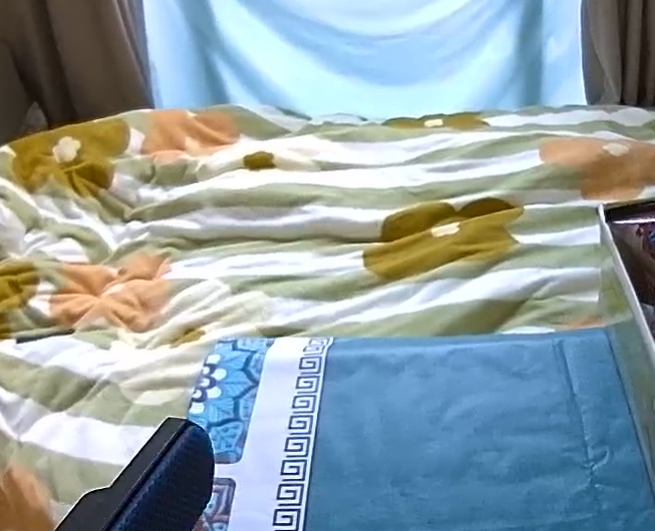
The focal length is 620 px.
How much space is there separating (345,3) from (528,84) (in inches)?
22.51

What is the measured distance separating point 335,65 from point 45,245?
0.948m

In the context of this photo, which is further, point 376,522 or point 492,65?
point 492,65

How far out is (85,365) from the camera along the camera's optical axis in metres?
0.976

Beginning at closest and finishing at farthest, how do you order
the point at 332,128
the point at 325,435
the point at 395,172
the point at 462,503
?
the point at 462,503 → the point at 325,435 → the point at 395,172 → the point at 332,128

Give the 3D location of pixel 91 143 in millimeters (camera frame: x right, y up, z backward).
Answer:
(-586, 285, -1415)

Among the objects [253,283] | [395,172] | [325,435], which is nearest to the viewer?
[325,435]

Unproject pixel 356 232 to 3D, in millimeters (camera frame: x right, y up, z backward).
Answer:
(55, 62, -1168)

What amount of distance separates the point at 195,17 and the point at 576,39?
43.14 inches

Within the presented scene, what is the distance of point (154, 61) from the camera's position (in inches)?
68.83

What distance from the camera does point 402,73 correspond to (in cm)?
169.3

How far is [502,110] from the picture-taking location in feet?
5.117

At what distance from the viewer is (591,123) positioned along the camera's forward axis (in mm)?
1381

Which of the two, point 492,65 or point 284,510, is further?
point 492,65

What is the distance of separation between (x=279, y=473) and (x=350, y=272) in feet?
1.905

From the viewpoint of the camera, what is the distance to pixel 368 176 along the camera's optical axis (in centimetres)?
128.9

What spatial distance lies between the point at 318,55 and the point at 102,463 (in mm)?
1262

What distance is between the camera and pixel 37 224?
122.4 cm

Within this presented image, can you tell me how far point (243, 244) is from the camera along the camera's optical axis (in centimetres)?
121.2

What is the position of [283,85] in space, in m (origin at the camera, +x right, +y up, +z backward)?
(-0.142, 0.518, -1.753)

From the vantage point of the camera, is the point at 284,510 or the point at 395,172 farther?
the point at 395,172

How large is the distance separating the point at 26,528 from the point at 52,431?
161 millimetres

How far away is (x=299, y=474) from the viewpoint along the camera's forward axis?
0.521m
